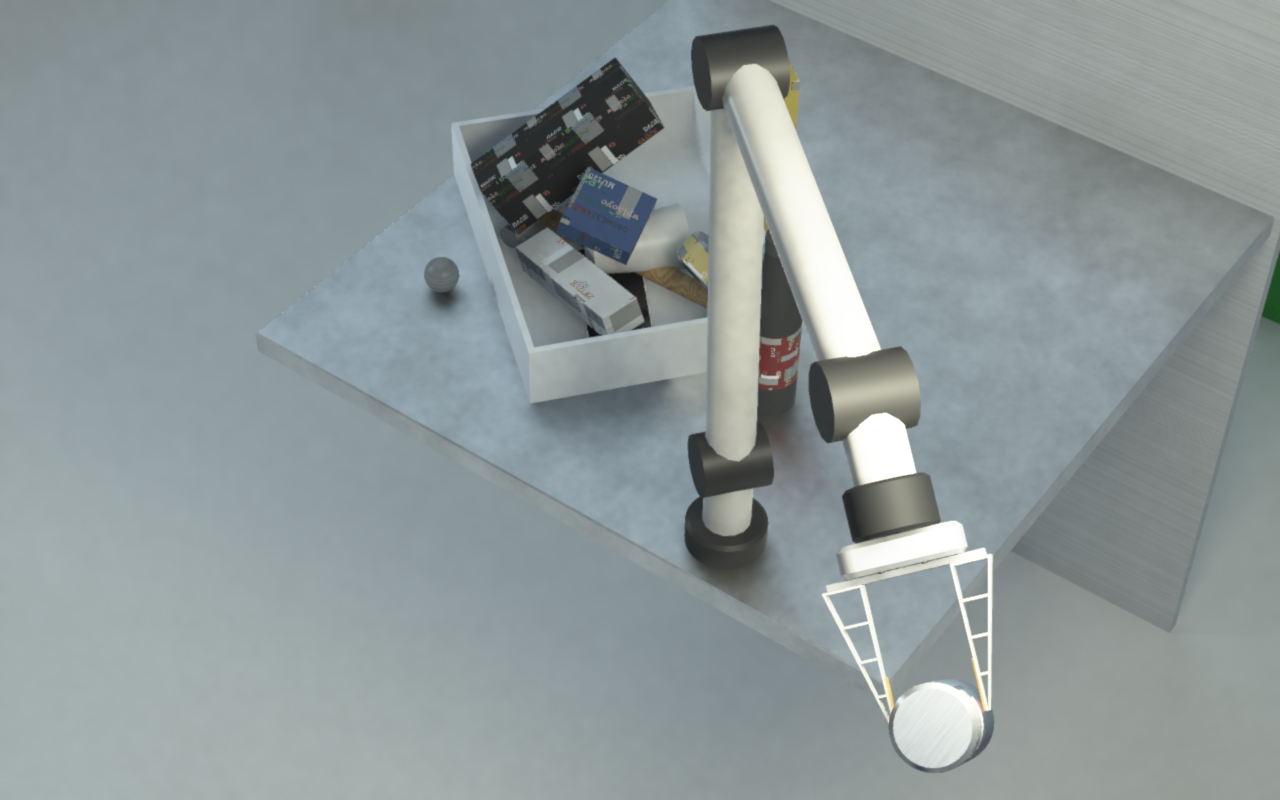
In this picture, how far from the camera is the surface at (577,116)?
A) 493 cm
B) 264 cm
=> B)
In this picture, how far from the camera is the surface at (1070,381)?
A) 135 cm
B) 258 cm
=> B)
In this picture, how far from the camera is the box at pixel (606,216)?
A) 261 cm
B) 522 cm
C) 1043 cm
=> A)
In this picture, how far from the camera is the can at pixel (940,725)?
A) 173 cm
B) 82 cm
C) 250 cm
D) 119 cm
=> A)
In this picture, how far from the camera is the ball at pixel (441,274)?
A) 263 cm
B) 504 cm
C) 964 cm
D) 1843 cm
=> A)
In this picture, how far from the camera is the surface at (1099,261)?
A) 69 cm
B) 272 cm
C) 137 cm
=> B)
